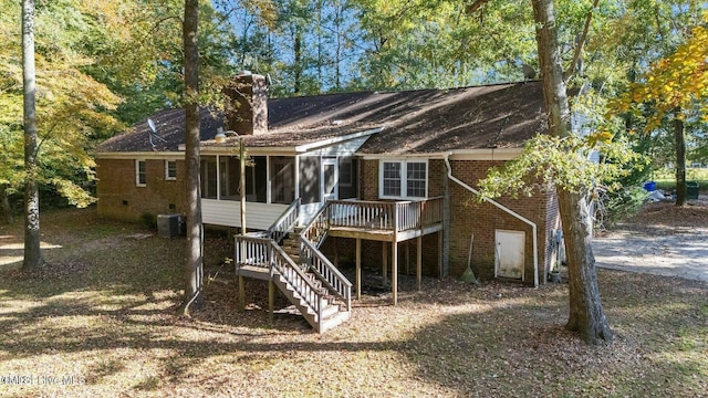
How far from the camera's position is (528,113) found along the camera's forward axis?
14.8 meters

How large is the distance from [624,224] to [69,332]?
22.7m

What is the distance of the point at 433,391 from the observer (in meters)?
7.50

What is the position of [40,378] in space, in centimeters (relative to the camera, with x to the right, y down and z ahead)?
(-510, 293, 791)

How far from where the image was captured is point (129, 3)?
1641 cm

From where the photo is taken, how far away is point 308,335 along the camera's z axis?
1005cm

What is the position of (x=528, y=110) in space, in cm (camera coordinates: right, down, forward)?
(540, -276, 1506)

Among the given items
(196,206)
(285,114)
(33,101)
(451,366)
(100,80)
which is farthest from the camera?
(100,80)

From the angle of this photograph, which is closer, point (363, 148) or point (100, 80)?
point (363, 148)

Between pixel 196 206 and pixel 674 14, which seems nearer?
pixel 196 206

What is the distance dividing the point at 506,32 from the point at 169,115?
63.3ft

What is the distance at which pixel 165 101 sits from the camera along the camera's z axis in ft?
105

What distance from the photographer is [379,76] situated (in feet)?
99.4

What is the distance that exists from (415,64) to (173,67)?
45.0ft

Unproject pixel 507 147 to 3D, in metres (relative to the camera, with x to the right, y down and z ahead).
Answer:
(4.15, -1.39, 13.16)

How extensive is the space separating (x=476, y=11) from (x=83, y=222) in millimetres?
20311

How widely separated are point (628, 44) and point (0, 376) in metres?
28.4

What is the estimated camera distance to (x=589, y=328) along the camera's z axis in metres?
9.14

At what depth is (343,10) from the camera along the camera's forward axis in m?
34.2

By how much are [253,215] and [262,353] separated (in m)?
6.35

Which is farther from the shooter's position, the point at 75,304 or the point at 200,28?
the point at 200,28

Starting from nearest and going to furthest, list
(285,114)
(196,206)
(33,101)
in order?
(196,206) → (33,101) → (285,114)

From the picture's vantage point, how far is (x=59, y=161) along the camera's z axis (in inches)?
663
